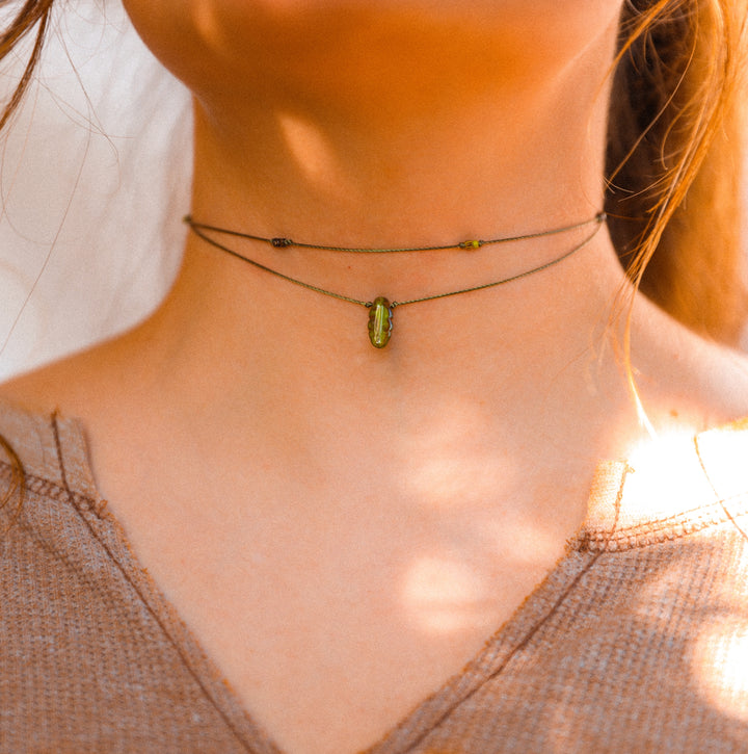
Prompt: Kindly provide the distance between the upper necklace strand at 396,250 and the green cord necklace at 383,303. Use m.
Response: That's roughly 0.015 m.

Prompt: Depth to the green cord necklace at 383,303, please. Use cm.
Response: About 39.7 cm.

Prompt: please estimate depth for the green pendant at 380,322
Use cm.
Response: 39.7 cm.

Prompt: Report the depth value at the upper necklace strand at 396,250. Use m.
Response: Somewhere near 0.399 m.

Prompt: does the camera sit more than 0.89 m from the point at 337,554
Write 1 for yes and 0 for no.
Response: 0

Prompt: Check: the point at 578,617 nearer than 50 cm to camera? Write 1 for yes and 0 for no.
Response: 1

